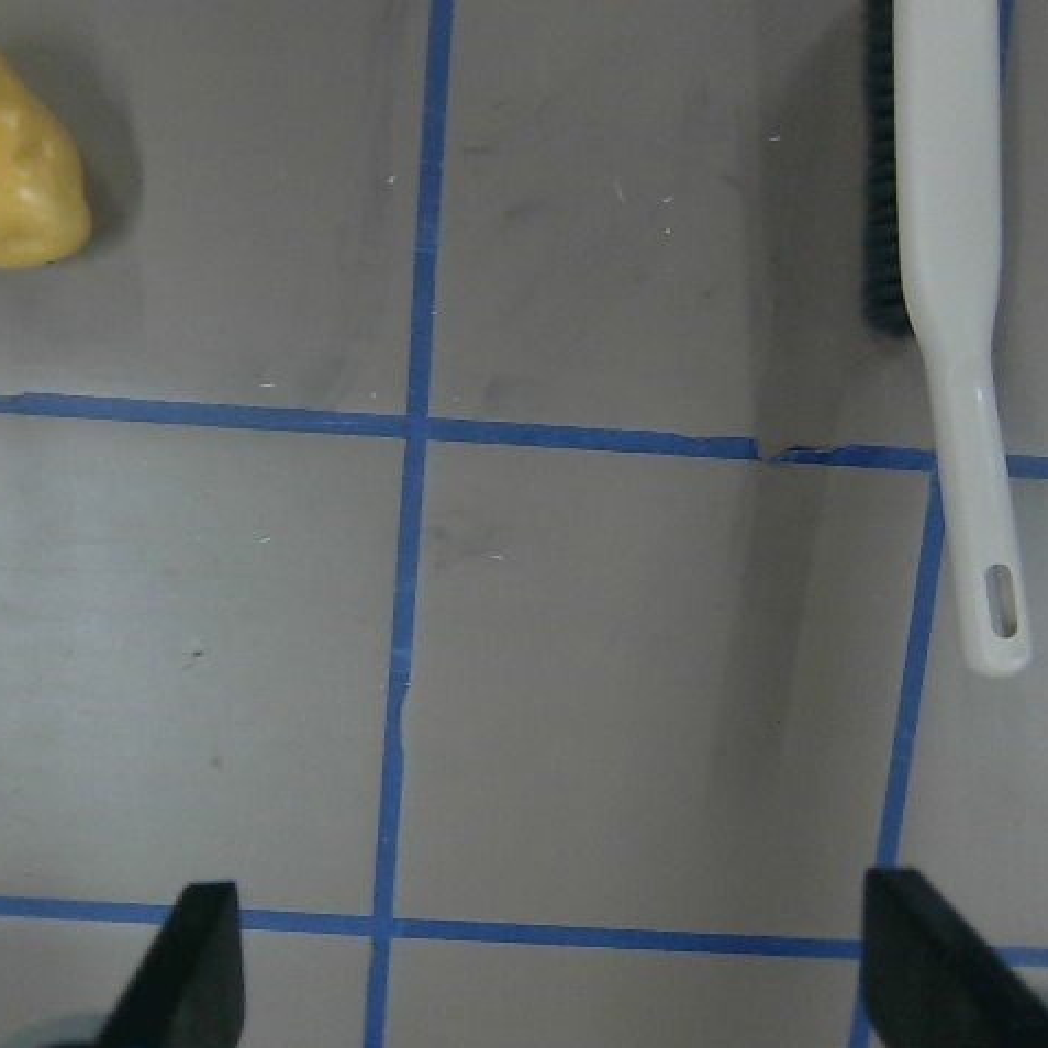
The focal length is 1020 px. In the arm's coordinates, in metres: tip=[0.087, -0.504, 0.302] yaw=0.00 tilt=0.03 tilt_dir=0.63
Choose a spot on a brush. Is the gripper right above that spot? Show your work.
Brush: at (934, 49)
Where the gripper would land: (485, 599)
Gap right in the picture ~ 0.173 m
Gap up in the picture ~ 0.216 m
Picture right, in the arm's axes = (cos(yaw), sin(yaw)) = (cos(0.00), sin(0.00)) = (1.000, 0.000)
Picture up, in the arm's axes = (-sin(yaw), cos(yaw)) = (0.000, 1.000)
Move = gap right * picture right + gap up * picture up = 0.173 * (1.000, 0.000) + 0.216 * (0.000, 1.000) = (0.173, 0.216) m
New position = tip + move = (0.087, -0.504) + (0.173, 0.216) = (0.260, -0.288) m
Length of the move = sqrt(0.173**2 + 0.216**2) = 0.277 m
Lined up (within 0.02 m)? 0.277 >= 0.02, so no
